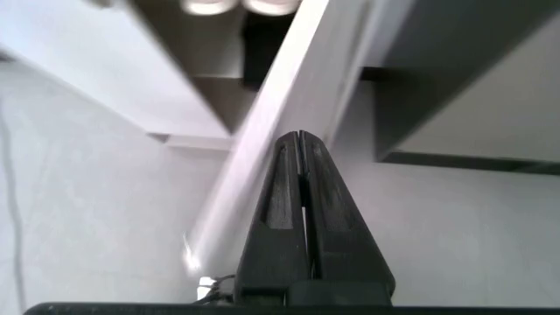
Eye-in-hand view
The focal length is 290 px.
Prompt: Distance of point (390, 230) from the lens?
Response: Approximately 92.8 centimetres.

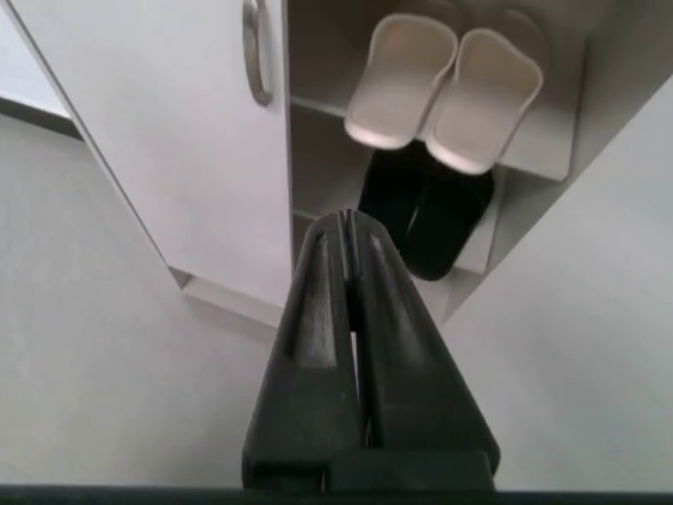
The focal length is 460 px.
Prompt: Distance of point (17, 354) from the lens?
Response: Approximately 97.9 centimetres.

